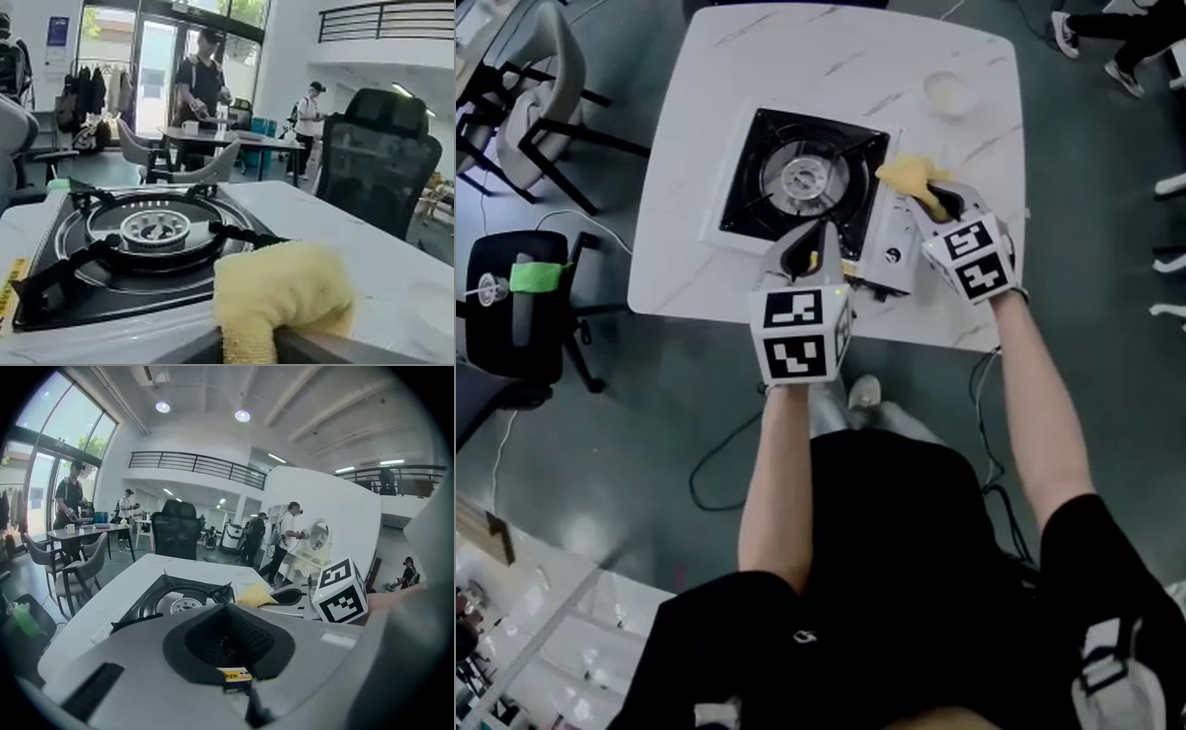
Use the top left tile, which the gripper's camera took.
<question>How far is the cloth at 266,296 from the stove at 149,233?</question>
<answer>0.17m</answer>
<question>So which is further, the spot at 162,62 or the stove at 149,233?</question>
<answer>It would be the spot at 162,62.</answer>
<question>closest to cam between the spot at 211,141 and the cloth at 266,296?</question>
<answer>Closer: the cloth at 266,296</answer>
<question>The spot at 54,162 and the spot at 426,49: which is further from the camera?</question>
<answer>The spot at 426,49 sits farther back.</answer>
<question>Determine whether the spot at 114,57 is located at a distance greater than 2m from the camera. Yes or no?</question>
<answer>yes</answer>
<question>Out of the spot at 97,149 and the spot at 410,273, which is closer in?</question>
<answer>That's the spot at 410,273.</answer>
